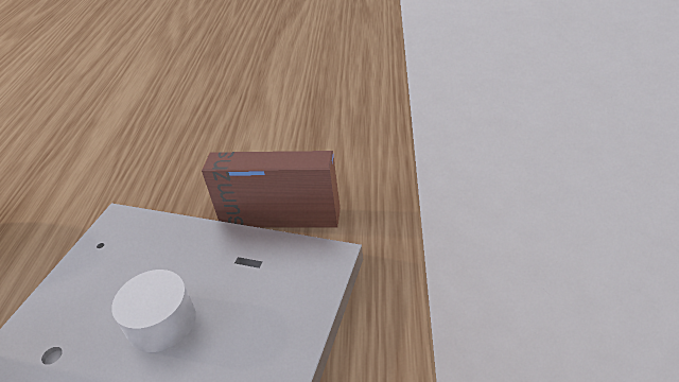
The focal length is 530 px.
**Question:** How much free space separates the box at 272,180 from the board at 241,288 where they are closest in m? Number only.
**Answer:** 0.006

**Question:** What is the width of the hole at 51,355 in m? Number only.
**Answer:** 0.010

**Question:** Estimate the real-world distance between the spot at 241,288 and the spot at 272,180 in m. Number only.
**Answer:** 0.064

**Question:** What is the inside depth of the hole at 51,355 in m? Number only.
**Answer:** 0.004

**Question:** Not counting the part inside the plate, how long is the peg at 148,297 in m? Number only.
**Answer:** 0.021

